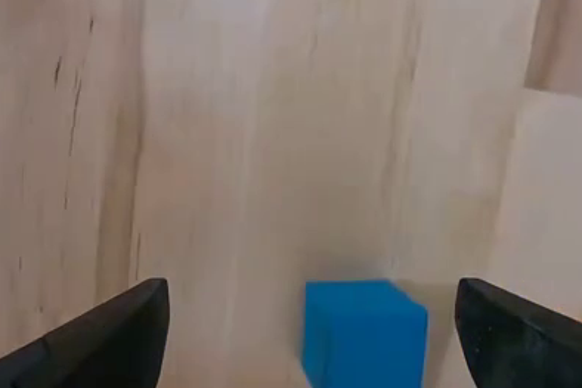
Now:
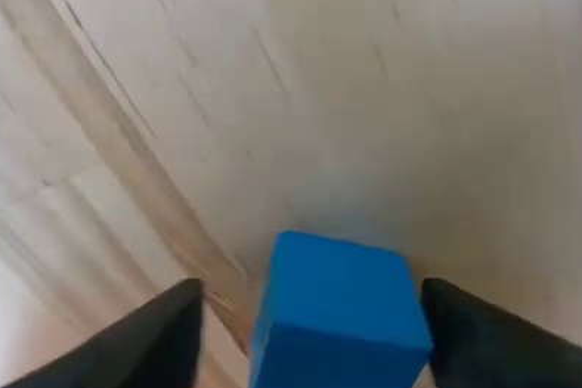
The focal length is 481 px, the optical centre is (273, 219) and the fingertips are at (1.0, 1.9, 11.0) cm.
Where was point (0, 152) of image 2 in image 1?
[28, 279]
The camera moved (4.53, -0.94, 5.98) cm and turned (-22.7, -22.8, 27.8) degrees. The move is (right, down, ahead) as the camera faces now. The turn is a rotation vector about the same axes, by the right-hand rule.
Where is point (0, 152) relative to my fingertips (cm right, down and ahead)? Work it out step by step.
In image 1: (28, 279)
Lens distortion: small
Without the rotation = (28, 279) rotated by (22.7, 22.8, -27.8) degrees = (239, 148)
Disparity in x = 239 - 0 = 239 px
Pixels from centre = 239 - 273 = -34 px
Depth = (focal length * move right - pixels from centre * move ahead) / disparity = (481 * 4.53 - (-34) * 5.98) / 239 = (2178.93 - (-203.32)) / 239 = 2382.25 / 239 = 10.0 cm
Right of the camera = (x - centre x) * depth / focal length = (0 - 273) * 10.0 / 481 = -5.7 cm
Down from the camera = (y - centre y) * depth / focal length = (152 - 219) * 10.0 / 481 = -1.4 cm
Offset = (right, down, depth) - fingertips = (-5.7, -1.4, 10.0) - (1.0, 1.9, 11.0) = (-6.7, -3.3, -1.0) cm
Between the fingers? no
